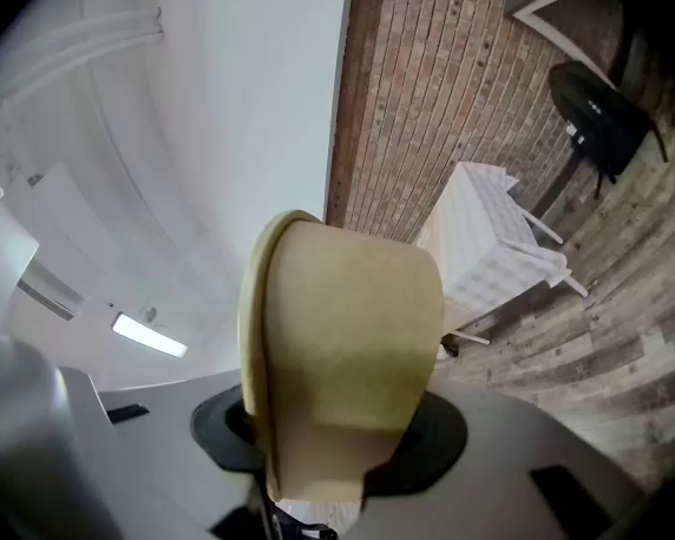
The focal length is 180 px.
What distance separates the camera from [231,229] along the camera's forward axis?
184.5 centimetres

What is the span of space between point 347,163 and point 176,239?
211.4 centimetres

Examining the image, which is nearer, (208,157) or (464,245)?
(464,245)

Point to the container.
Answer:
(345, 353)

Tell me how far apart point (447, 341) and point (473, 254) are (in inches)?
53.31

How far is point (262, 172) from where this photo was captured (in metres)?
1.176

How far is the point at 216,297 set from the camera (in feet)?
8.929

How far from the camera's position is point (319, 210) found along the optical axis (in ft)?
4.273

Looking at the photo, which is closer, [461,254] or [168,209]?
[461,254]

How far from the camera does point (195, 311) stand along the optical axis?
2.337 m

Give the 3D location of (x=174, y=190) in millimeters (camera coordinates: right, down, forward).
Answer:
(-1771, -889, 1435)

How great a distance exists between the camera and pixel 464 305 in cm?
60.4

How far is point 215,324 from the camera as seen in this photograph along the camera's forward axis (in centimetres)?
278.3

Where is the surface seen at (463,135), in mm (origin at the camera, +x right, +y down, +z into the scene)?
(688, -735, 732)

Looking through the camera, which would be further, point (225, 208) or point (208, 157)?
point (225, 208)

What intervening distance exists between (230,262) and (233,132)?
1.994 meters

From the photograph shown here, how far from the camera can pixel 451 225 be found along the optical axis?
2.240 feet

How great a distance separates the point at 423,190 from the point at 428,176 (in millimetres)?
104
